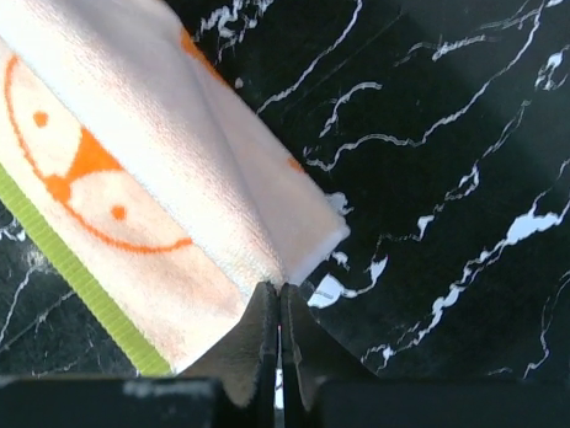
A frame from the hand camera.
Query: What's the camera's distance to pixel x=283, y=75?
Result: Pixel x=283, y=75 sits about 25.9 cm away.
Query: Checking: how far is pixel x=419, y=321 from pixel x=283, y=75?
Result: Estimated: 14.9 cm.
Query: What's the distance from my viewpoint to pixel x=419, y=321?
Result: 25.2 cm, roughly.
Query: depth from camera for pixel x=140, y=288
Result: Somewhere near 26.4 cm.
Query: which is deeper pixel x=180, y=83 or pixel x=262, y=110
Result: Pixel x=262, y=110 is farther.
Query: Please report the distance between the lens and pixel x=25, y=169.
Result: The depth is 27.0 cm.
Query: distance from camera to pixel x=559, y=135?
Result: Close to 24.5 cm.
